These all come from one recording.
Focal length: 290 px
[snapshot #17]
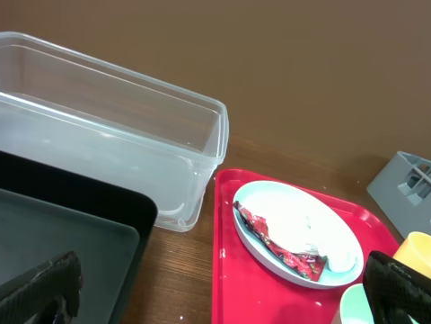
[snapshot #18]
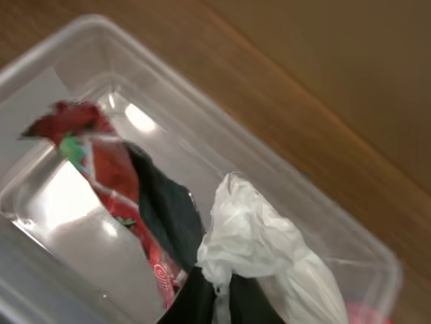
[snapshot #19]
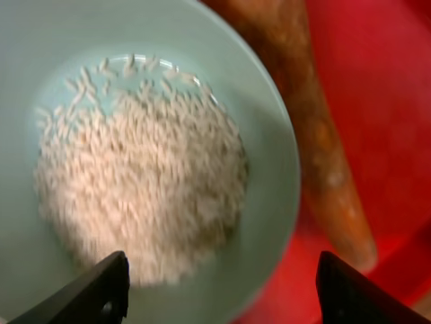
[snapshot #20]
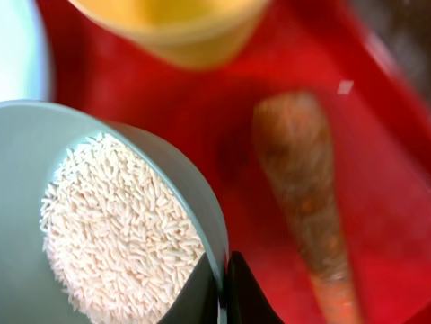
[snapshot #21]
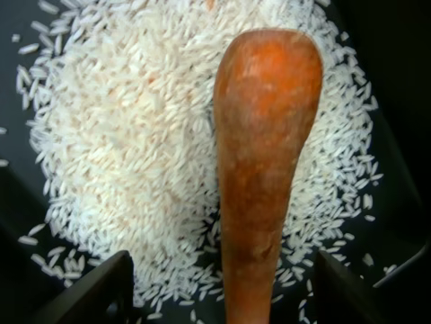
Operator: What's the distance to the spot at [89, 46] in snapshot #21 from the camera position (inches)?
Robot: 4.4 inches.
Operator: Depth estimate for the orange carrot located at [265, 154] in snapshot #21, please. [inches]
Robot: 3.7 inches.
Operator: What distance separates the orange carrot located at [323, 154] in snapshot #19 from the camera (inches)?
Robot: 4.1 inches.
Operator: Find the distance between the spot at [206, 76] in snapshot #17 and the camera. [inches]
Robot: 22.1 inches.
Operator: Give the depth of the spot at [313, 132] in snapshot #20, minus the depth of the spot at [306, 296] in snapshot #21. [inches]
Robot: -1.0 inches.
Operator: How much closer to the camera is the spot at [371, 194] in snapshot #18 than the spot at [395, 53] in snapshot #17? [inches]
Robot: 6.9 inches.
